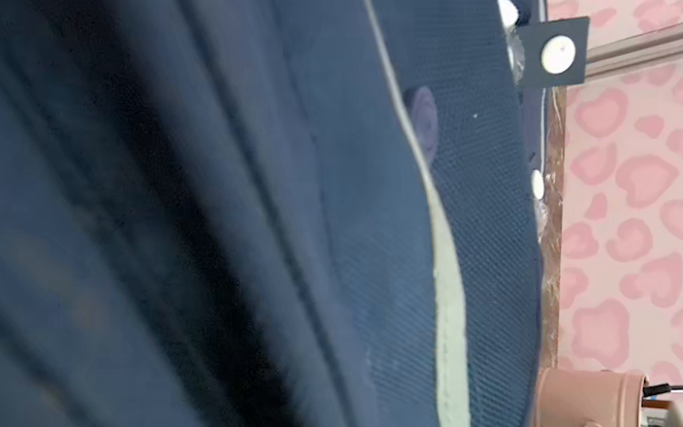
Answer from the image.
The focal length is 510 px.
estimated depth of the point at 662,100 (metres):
0.763
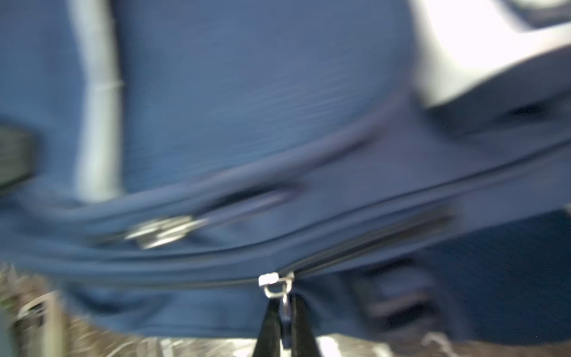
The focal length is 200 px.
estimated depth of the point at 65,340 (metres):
0.201
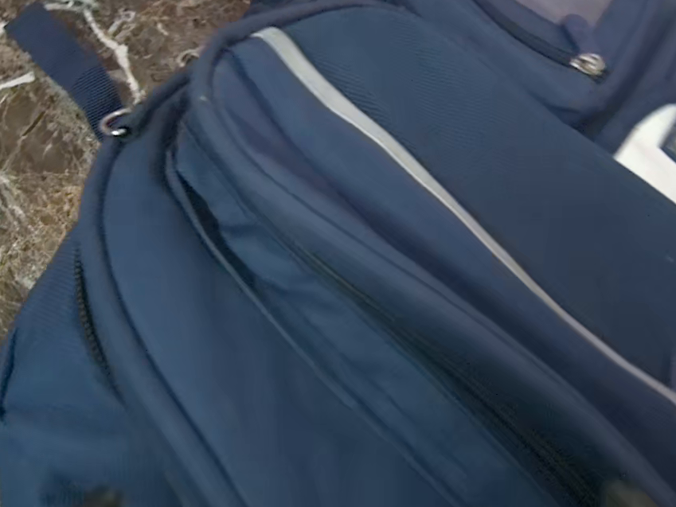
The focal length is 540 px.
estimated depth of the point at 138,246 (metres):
0.168
